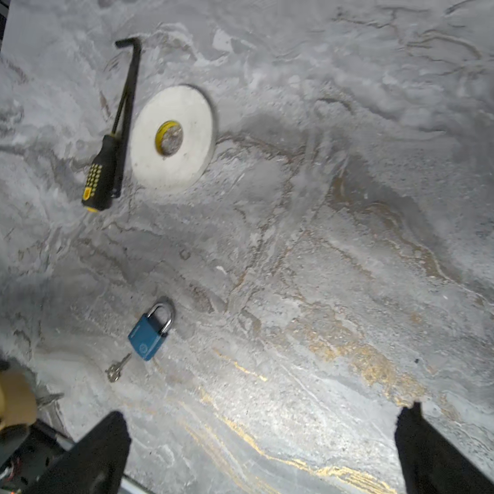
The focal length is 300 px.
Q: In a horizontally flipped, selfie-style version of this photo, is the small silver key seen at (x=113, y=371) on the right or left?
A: Right
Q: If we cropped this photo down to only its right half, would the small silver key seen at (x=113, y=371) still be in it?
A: No
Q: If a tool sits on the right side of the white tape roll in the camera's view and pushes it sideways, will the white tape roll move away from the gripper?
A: Yes
